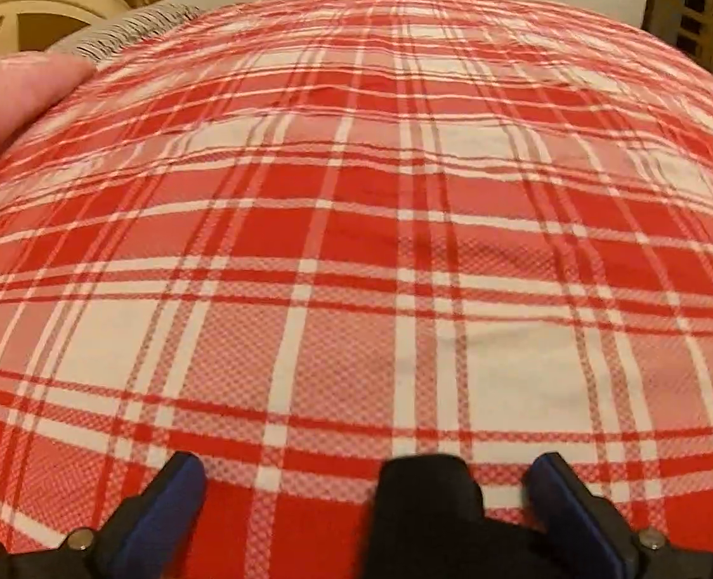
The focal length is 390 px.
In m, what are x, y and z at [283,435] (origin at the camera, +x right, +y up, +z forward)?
(-0.023, -0.044, 0.111)

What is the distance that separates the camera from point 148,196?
0.683 ft

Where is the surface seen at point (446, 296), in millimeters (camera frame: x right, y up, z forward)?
(34, -2, 147)

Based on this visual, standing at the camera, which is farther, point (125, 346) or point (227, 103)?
point (227, 103)

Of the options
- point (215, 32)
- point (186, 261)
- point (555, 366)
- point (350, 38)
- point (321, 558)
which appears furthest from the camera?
point (215, 32)

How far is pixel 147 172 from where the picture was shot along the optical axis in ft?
0.753

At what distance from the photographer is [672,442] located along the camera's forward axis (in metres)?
0.097

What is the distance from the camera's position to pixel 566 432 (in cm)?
10.8

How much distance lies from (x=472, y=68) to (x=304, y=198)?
0.875 ft

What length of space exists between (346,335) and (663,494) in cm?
12.9

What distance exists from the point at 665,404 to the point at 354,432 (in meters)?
0.117

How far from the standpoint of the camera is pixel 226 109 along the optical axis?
0.282 meters

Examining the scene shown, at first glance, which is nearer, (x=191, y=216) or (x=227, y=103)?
(x=191, y=216)

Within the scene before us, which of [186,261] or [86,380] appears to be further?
[186,261]

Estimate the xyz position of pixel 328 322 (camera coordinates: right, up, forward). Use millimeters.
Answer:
(-10, -12, 139)

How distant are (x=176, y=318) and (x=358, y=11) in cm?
67.2

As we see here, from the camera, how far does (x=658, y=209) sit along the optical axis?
177mm

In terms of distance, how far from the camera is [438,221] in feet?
0.577

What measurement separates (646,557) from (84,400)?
0.605 ft

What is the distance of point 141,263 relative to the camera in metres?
0.168

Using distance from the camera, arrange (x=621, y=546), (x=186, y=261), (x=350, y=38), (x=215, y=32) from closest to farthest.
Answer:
(x=621, y=546)
(x=186, y=261)
(x=350, y=38)
(x=215, y=32)

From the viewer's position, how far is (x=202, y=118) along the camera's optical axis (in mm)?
276

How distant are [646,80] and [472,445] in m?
0.530
